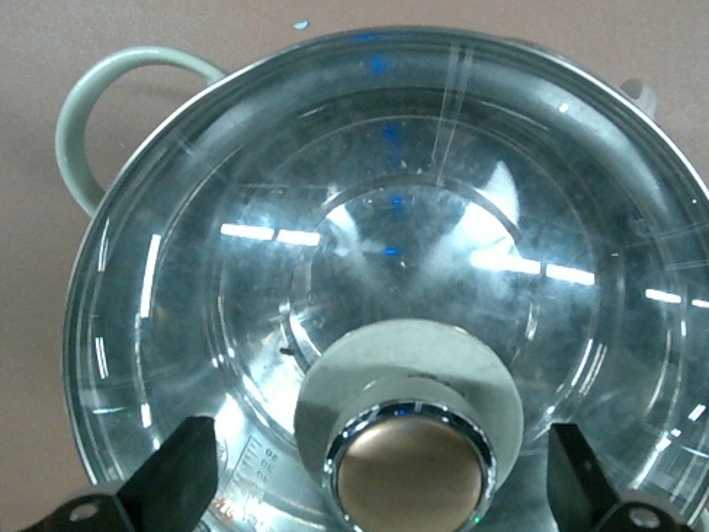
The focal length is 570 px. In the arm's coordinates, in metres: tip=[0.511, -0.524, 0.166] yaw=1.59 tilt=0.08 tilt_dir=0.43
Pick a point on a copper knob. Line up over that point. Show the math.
Copper knob: at (411, 477)
Spot straight below the gripper: (383, 451)
Error right in the picture ≈ 0.008 m
Error up in the picture ≈ 0.006 m, ignoring height (the point only appears below the landing spot because of the viewpoint)
Picture right, in the arm's axes = (cos(yaw), sin(yaw)) = (cos(1.59), sin(1.59)) = (-0.019, 1.000)
Picture up, in the arm's axes = (-sin(yaw), cos(yaw)) = (-1.000, -0.019)
Move = error right × picture right + error up × picture up = 0.008 × (-0.019, 1.000) + 0.006 × (-1.000, -0.019) = (-0.006, 0.008) m
New position = tip + move = (0.511, -0.524) + (-0.006, 0.008) = (0.505, -0.516) m
Distance to move = √((-0.006)² + 0.008²) = 0.010 m
Lined up before moving (within 0.02 m)? 0.010 < 0.02, so yes
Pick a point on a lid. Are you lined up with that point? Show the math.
Lid: at (385, 175)
Spot straight below the gripper: (383, 451)
Error right in the picture ≈ -0.001 m
Error up in the picture ≈ 0.075 m
Picture right, in the arm's axes = (cos(yaw), sin(yaw)) = (cos(1.59), sin(1.59)) = (-0.019, 1.000)
Picture up, in the arm's axes = (-sin(yaw), cos(yaw)) = (-1.000, -0.019)
Move = error right × picture right + error up × picture up = -0.001 × (-0.019, 1.000) + 0.075 × (-1.000, -0.019) = (-0.075, -0.002) m
New position = tip + move = (0.511, -0.524) + (-0.075, -0.002) = (0.436, -0.526) m
Distance to move = √((-0.075)² + (-0.002)²) = 0.075 m
Lined up (within 0.02 m)? 0.075 ≥ 0.02, so no
